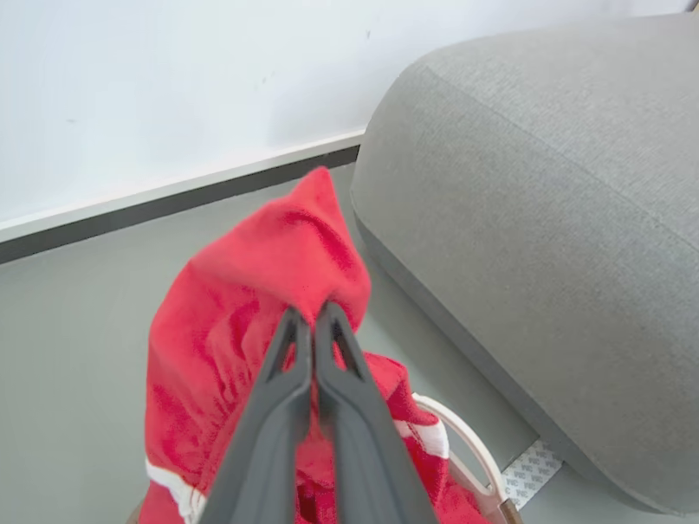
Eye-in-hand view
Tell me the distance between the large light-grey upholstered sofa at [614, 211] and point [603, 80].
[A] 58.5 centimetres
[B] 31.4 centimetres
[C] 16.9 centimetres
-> C
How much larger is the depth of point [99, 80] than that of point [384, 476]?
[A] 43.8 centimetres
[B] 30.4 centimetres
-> A
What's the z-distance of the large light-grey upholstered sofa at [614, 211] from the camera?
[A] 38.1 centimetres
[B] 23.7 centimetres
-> A
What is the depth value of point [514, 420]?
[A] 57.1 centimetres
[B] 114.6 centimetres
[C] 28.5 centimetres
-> A
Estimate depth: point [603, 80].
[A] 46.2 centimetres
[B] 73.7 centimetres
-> A
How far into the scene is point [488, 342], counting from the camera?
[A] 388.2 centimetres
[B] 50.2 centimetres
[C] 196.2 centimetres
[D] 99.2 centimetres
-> B
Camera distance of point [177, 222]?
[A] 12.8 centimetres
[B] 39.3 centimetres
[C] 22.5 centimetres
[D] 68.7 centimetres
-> D
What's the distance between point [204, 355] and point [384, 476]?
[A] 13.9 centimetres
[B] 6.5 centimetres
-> B
